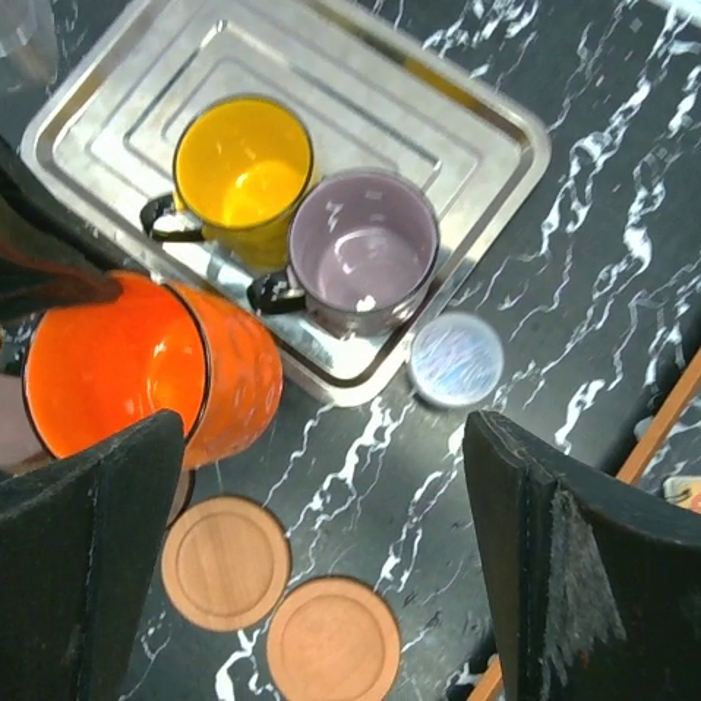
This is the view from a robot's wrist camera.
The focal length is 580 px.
| the rectangular steel tray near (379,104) L/R of the gripper | right |
| the yellow cup near (243,155) lateral offset relative to the gripper | left by 65 mm |
| the purple cup near (363,236) lateral offset from jaws | right by 19 mm |
| the red-orange cup near (171,346) left-right relation to gripper | left |
| the yellow cup near (243,155) along-axis offset from the fingertips | 288 mm |
